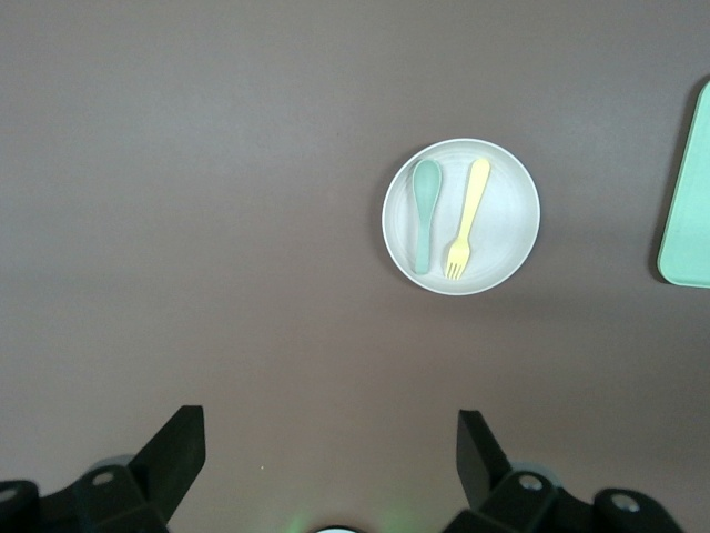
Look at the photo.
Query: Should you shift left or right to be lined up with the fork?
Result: Right, that's it.
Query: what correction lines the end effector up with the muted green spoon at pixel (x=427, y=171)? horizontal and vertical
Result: Translate 9.7 centimeters to the right and 15.5 centimeters up.
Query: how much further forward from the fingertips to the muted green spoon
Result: 39.7 centimeters in the pointing direction.
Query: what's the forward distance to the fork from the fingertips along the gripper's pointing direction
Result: Estimated 41.2 centimeters.
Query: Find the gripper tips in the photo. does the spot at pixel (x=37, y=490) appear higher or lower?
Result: In the photo, the spot at pixel (x=37, y=490) appears lower than the gripper tips.
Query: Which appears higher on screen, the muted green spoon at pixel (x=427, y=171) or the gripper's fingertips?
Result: The muted green spoon at pixel (x=427, y=171) is higher in the image.
